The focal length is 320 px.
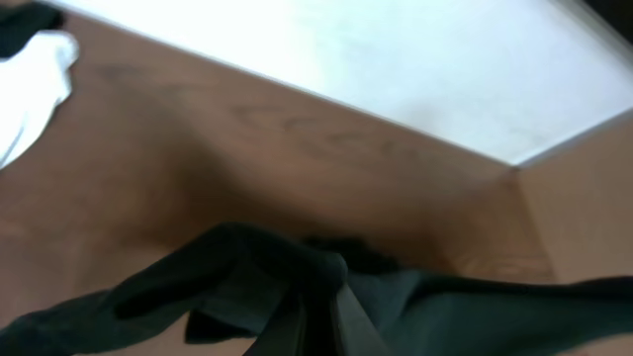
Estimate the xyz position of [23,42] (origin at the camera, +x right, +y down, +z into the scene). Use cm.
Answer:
(-35.8, -16.5, 38.4)

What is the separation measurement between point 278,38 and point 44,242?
0.44 metres

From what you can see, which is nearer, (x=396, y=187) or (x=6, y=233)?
(x=6, y=233)

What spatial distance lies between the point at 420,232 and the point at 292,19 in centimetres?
46.9

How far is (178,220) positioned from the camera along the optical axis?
0.43 meters

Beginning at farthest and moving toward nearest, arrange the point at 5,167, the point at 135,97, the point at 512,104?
the point at 512,104, the point at 135,97, the point at 5,167

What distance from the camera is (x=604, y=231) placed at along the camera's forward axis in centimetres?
78.5

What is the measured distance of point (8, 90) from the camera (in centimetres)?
36.5

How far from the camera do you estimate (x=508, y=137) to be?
883 mm

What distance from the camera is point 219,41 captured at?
54.9 cm

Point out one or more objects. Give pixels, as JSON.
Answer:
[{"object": "dark cloth", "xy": [297, 272]}]

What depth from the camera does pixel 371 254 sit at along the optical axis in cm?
56.7

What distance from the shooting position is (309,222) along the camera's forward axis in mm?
530

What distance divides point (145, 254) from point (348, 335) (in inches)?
15.61

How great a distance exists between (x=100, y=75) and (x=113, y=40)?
3.03 inches

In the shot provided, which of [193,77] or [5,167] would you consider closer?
[5,167]

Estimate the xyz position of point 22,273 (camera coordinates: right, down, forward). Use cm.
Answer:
(-30.3, 9.7, 32.4)

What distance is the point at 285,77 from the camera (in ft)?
2.07
